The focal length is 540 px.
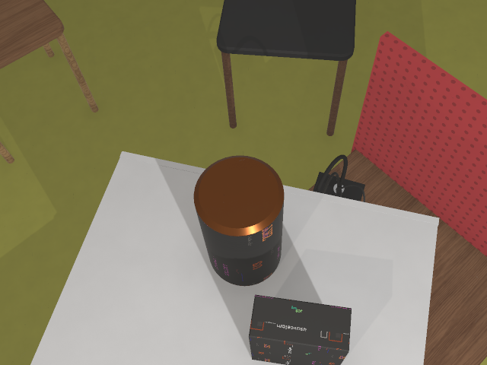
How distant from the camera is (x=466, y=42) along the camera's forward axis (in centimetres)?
227.0

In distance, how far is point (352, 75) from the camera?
7.253 feet

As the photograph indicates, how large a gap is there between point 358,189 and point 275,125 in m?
1.060

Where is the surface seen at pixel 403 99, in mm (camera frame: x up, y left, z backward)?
(162, -311, -1041)

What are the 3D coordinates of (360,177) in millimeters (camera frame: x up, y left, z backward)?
(12, -275, -1266)

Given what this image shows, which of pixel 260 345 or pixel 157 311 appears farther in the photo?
pixel 157 311

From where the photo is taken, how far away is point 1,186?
2.029 metres

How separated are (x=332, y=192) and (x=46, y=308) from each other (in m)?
1.174

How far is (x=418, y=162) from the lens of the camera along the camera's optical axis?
1.137 metres

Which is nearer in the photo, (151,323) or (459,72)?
(151,323)

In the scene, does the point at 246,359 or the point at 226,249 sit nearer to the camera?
the point at 226,249

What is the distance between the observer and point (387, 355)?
44.6 cm

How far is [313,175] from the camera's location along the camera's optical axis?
1995 millimetres

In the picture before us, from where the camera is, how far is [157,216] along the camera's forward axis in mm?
516

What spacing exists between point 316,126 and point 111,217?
1654 mm

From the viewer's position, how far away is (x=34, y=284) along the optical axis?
1.839m

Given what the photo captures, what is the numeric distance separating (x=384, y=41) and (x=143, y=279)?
69.5 cm
